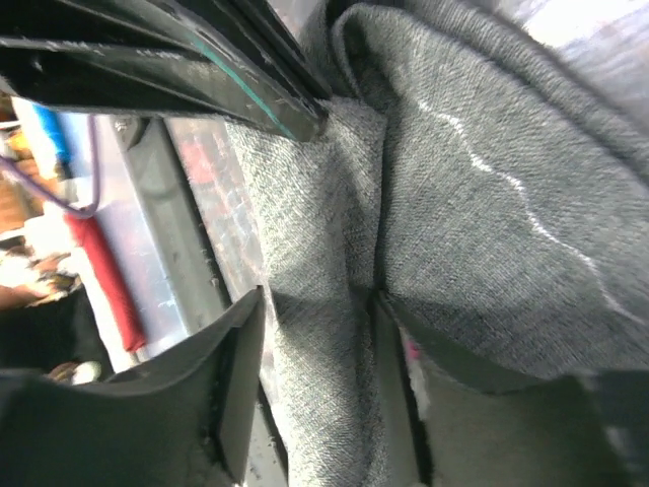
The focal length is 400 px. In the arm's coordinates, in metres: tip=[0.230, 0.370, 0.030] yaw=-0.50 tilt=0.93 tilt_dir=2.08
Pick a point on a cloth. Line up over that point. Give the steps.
Cloth: at (470, 185)
Spot straight below the gripper: (317, 299)
Gap right in the picture ≈ 0.044 m
Gap up in the picture ≈ 0.049 m
Picture right, in the arm's axes = (cos(yaw), sin(yaw)) = (cos(-0.50), sin(-0.50)) = (0.878, -0.479)
Picture up, in the arm's axes = (-sin(yaw), cos(yaw)) = (0.479, 0.878)
Move = gap right × picture right + gap up × picture up = 0.044 × (0.878, -0.479) + 0.049 × (0.479, 0.878) = (0.062, 0.022) m
Target = tip + move = (0.230, 0.370) + (0.062, 0.022) = (0.292, 0.392) m
Distance to move = √(0.062² + 0.022²) = 0.066 m
Lined up to begin with (within 0.02 m)? 0.066 ≥ 0.02, so no
